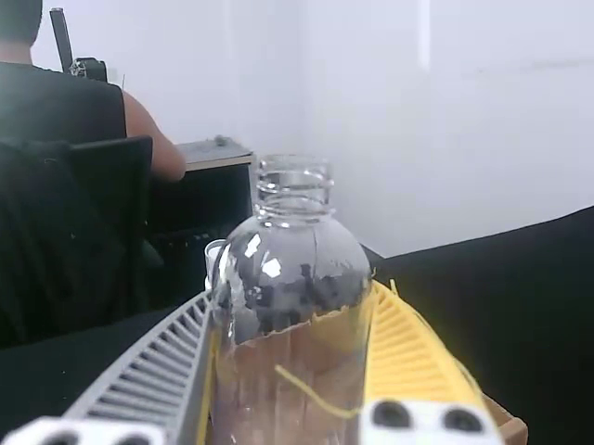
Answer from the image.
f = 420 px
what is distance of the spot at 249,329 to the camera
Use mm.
Close to 104 mm.
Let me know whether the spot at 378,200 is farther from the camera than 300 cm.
Nope
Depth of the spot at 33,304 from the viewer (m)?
Estimated at 0.583 m.
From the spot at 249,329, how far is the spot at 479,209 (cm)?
86.5 cm
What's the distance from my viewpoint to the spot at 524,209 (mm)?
Approximately 777 mm.
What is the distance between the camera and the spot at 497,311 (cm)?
45.1 cm, roughly.
